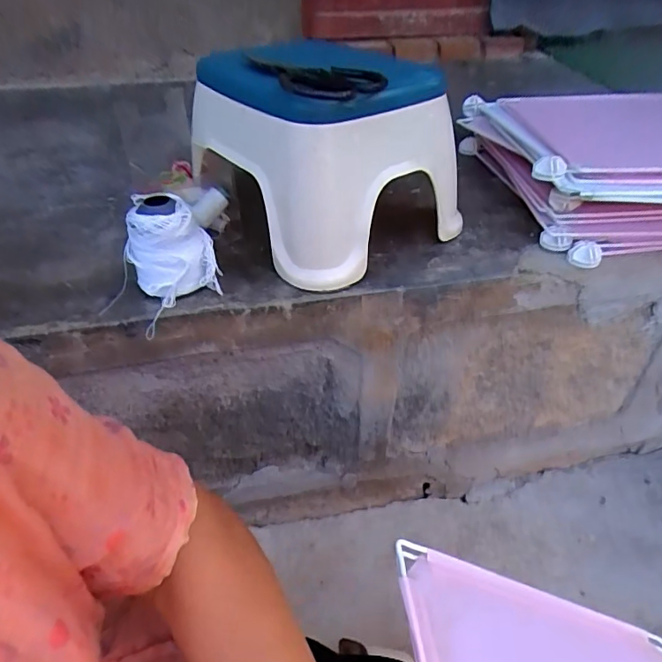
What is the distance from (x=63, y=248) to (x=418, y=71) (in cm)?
47.4

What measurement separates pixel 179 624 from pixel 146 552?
0.182 feet

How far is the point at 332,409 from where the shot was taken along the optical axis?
663 millimetres

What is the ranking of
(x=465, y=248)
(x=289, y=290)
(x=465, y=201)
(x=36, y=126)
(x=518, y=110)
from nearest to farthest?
(x=289, y=290) < (x=465, y=248) < (x=465, y=201) < (x=518, y=110) < (x=36, y=126)

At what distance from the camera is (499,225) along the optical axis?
2.283ft

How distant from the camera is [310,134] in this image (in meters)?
0.49

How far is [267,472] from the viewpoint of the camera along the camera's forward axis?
0.73m

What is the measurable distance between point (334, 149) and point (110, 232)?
1.048 feet

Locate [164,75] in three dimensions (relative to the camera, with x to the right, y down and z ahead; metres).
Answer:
(-0.414, -0.635, 1.239)

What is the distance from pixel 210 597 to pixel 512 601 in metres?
0.24

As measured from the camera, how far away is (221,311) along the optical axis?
1.711 ft

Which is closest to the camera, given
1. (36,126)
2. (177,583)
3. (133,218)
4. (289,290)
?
(177,583)

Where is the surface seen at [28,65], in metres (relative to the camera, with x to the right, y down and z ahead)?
(-0.724, -0.635, 1.192)

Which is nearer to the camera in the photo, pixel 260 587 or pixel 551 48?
pixel 260 587

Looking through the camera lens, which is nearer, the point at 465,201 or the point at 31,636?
the point at 31,636

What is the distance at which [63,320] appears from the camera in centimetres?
49.8

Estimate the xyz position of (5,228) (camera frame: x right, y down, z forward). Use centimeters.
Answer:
(-43.3, -13.7, 66.3)

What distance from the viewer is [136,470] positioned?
27.6 centimetres

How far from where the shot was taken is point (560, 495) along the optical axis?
2.874ft

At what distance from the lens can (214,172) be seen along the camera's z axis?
24.48 inches

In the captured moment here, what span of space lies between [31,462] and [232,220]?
0.46 m

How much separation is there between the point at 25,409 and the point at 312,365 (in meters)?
0.39

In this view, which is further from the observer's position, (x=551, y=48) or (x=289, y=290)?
(x=551, y=48)
